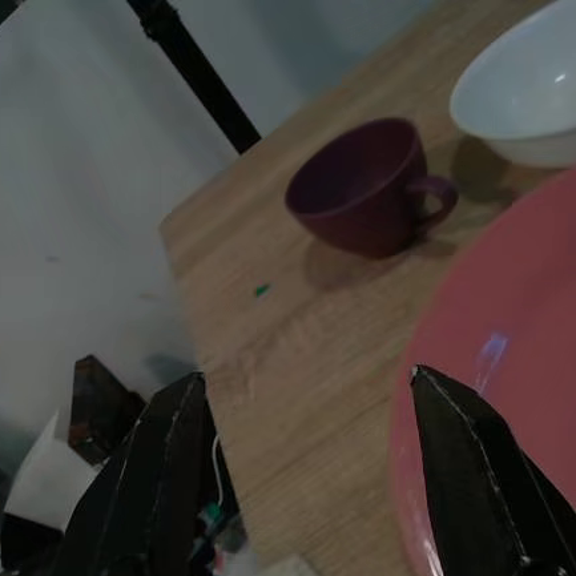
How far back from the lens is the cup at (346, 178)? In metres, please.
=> Maybe 0.391 metres.
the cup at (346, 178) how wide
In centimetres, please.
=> roughly 8.1 centimetres
